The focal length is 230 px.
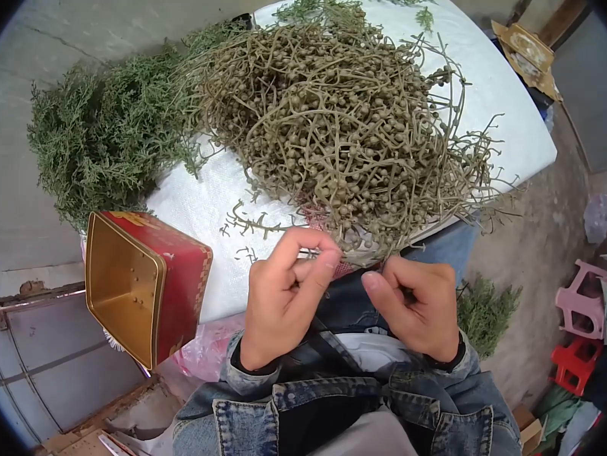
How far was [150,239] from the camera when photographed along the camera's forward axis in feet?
0.84

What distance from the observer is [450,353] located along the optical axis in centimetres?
19.6

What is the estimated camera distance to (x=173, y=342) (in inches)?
11.13

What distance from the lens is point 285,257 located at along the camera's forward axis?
18.5 cm

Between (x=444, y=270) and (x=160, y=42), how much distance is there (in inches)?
22.62

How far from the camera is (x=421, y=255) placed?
0.47 metres

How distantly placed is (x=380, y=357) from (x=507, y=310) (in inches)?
40.93

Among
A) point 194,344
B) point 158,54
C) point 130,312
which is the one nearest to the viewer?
point 158,54

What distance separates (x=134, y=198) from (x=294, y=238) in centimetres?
34.3

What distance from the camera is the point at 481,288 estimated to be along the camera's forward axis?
2.883ft

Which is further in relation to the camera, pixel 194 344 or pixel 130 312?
pixel 194 344

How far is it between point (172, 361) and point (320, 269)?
1.13 m

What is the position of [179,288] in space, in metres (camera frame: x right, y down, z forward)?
(-0.164, 0.081, 0.271)

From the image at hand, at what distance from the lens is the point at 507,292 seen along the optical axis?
2.767 ft

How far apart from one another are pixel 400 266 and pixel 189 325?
326 mm

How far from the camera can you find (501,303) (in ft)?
2.76

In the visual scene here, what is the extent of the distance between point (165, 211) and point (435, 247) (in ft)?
1.82

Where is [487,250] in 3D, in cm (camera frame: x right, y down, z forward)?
(89.2, 11.6, 86.9)

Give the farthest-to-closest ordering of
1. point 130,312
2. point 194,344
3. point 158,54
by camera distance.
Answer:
point 194,344, point 130,312, point 158,54

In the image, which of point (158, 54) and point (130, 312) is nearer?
point (158, 54)

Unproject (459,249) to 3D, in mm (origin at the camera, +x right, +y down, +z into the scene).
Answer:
(373, 53, 468)

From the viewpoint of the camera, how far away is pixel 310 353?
383mm
